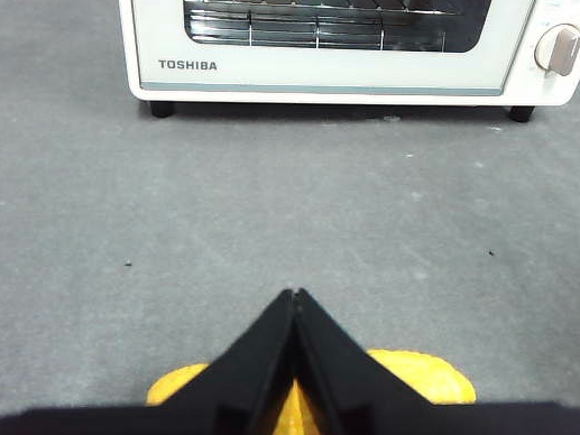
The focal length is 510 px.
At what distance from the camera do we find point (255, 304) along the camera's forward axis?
27.4 centimetres

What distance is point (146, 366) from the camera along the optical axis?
9.46 inches

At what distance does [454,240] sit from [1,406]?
26.1cm

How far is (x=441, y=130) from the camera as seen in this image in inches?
17.28

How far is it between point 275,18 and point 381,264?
0.623 ft

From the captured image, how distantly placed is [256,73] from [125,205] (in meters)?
0.14

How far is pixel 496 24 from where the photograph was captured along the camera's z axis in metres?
0.38

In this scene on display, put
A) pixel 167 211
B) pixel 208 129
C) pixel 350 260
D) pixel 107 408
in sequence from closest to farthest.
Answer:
pixel 107 408
pixel 350 260
pixel 167 211
pixel 208 129

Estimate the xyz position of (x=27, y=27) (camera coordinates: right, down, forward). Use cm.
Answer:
(-27.9, -20.2, 54.0)

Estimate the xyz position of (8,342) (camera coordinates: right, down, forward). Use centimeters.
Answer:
(-13.3, 5.9, 24.4)

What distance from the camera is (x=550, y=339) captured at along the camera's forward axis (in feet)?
0.89

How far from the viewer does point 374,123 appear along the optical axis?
439 mm

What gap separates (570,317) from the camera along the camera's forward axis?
0.28 m

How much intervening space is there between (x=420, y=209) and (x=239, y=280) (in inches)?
5.53

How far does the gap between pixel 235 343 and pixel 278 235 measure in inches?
8.56

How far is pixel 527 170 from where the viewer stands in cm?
40.0

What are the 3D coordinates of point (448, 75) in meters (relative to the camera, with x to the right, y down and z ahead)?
(0.127, -0.114, 0.407)

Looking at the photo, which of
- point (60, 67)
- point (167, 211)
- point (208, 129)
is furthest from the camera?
point (60, 67)

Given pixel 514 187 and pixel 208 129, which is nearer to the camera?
pixel 514 187

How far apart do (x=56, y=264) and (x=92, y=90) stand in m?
0.21

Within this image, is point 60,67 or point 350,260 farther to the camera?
point 60,67

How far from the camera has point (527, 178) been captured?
39.1 centimetres

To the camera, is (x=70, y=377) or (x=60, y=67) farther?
(x=60, y=67)
